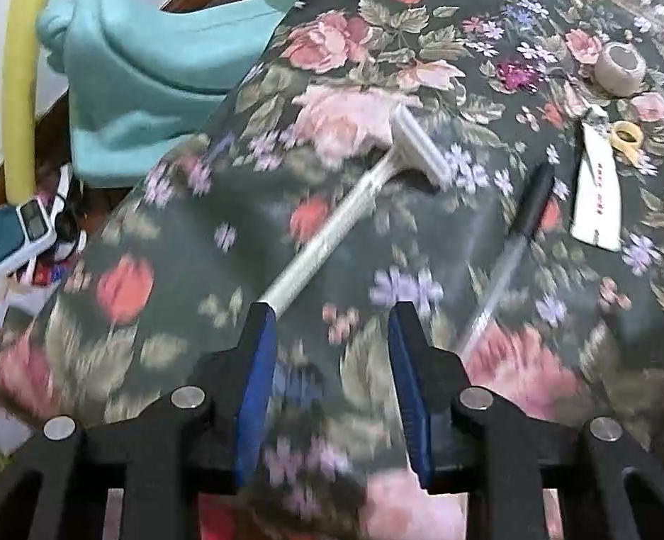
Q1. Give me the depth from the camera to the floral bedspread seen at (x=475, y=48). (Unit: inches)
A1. 8.7 inches from the camera.

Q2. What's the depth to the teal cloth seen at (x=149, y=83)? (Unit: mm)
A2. Roughly 536 millimetres from the viewpoint.

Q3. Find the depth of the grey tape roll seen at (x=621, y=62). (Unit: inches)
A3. Looks like 9.3 inches.

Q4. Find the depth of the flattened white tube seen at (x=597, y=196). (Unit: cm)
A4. The camera is 20.6 centimetres from the flattened white tube seen at (x=597, y=196).

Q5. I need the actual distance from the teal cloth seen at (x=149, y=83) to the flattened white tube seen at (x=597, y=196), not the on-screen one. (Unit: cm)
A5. ~56.9 centimetres

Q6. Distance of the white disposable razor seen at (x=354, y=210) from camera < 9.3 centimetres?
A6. no

